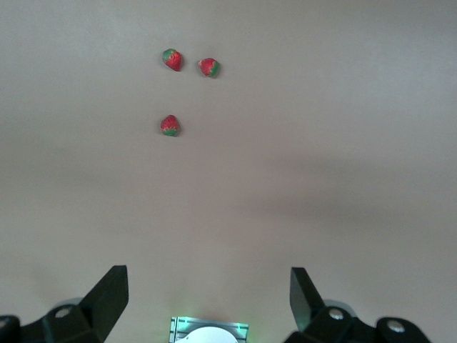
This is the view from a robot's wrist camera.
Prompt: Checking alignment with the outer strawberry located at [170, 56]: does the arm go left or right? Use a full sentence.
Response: The lateral correction needed for the outer strawberry located at [170, 56] is to the left.

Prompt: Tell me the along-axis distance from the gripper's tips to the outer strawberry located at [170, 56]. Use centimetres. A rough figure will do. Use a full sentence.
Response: Along where the gripper points, the separation between its tips and the outer strawberry located at [170, 56] is 34 cm.

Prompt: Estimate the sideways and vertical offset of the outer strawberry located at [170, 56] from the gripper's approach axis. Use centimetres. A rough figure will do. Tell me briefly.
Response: Go 9 cm to the left and 22 cm up.

